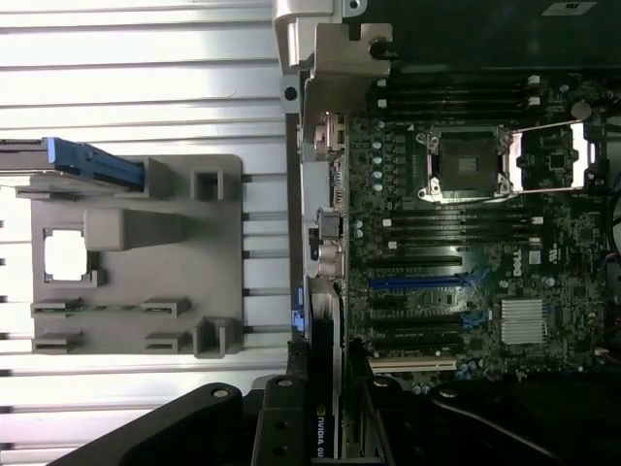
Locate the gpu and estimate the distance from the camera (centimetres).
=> (325, 379), 13.4 centimeters
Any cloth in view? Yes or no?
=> no
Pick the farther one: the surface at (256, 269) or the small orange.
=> not visible
